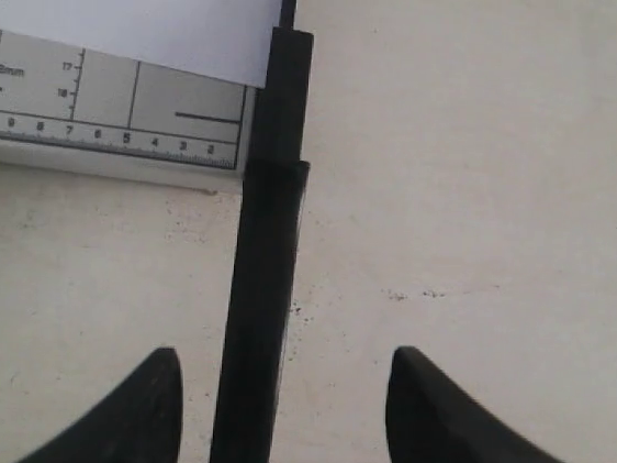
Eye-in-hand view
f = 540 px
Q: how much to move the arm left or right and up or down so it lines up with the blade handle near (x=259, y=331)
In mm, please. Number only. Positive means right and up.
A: [-5, +22]
